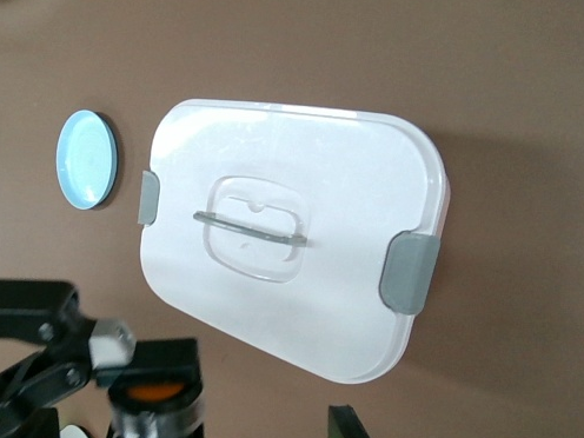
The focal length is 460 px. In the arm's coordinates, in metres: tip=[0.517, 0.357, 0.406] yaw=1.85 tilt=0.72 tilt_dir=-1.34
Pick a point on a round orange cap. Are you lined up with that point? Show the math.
Round orange cap: pixel (153, 392)
Where the gripper would land if lowered vertically: (425, 301)
Error right in the image: about -0.072 m
Error up in the image: about -0.023 m
Image right, in the arm's axes = (cos(yaw), sin(yaw)) = (cos(1.85), sin(1.85)) = (-0.276, 0.961)
Image up, in the arm's axes = (-sin(yaw), cos(yaw)) = (-0.961, -0.276)
Move = error right * image right + error up * image up = -0.072 * (-0.276, 0.961) + (-0.023) * (-0.961, -0.276) = (0.042, -0.063) m
Target = tip + move = (0.517, 0.357) + (0.042, -0.063) = (0.559, 0.294) m
Length of the move = sqrt(0.042^2 + (-0.063)^2) = 0.076 m
Lined up (within 0.02 m)? 0.076 >= 0.02, so no
